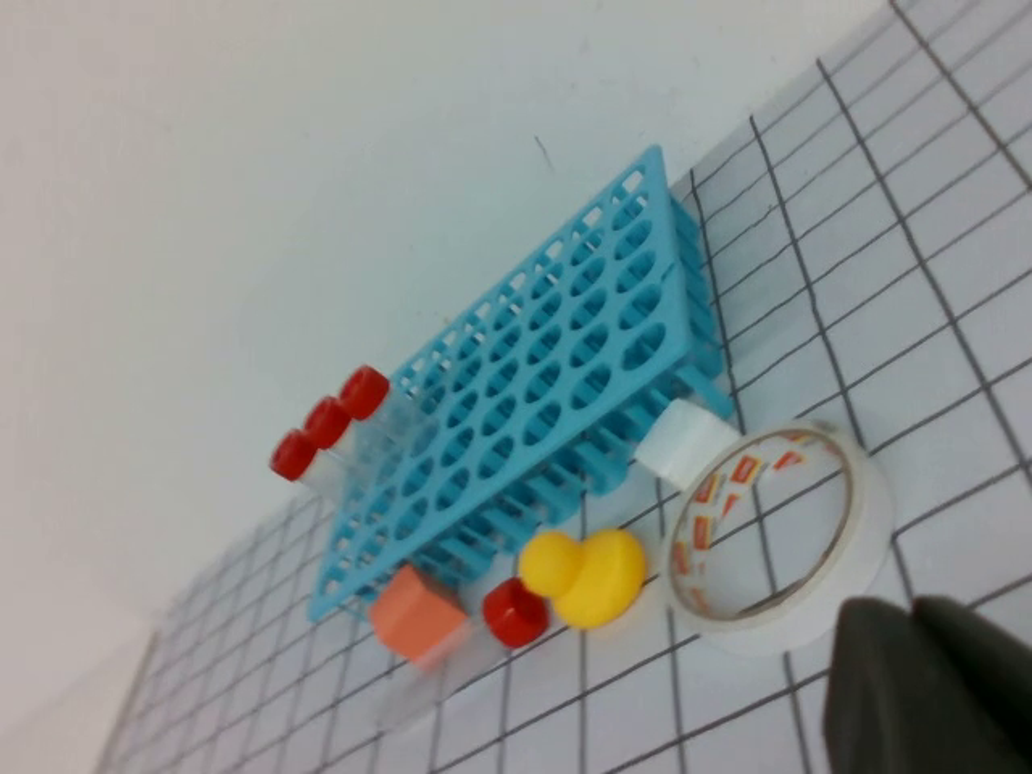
In order to be centred horizontally, the tape roll would have to be shifted to the left.
If the robot picked up the red cap located at <366, 387>, it would carry it to the tape roll by moving it to the right in the frame.
